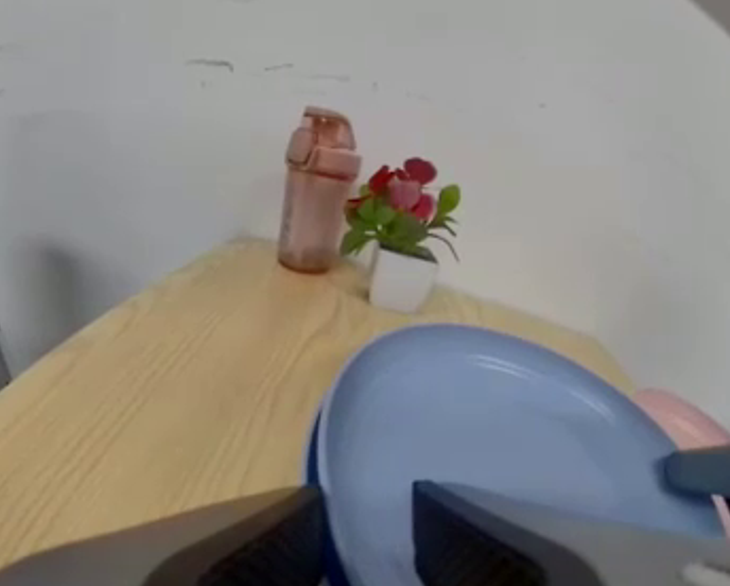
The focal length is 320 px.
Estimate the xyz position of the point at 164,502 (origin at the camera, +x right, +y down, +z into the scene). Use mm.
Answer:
(-92, 93, 111)

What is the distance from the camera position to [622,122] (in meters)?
0.36

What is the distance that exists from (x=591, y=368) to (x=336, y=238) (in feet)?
1.21

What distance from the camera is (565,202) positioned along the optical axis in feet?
1.35

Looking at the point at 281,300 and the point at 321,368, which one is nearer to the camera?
the point at 321,368

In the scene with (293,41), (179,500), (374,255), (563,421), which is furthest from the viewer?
(293,41)

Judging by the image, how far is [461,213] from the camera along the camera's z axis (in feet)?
1.42

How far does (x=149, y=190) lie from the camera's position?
455 millimetres

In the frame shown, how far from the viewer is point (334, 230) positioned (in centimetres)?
37.5

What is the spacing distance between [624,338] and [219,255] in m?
0.65

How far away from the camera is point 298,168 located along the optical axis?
0.33 m

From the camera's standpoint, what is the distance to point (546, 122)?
1.240ft

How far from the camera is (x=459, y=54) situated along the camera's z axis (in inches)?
14.21

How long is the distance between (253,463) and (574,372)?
208mm

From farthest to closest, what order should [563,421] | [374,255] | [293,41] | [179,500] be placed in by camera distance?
[293,41] > [374,255] > [563,421] > [179,500]

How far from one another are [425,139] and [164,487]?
445 millimetres

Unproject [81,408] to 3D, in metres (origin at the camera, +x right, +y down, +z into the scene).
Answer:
(-0.161, 0.061, 0.136)

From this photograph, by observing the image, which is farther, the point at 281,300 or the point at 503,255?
the point at 503,255

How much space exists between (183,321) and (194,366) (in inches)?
2.25

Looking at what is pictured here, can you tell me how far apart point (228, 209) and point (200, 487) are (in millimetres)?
420

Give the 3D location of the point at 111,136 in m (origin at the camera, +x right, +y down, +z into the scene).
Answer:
(-0.415, -0.271, 0.425)

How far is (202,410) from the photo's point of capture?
0.543 ft

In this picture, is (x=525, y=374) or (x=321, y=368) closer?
(x=525, y=374)
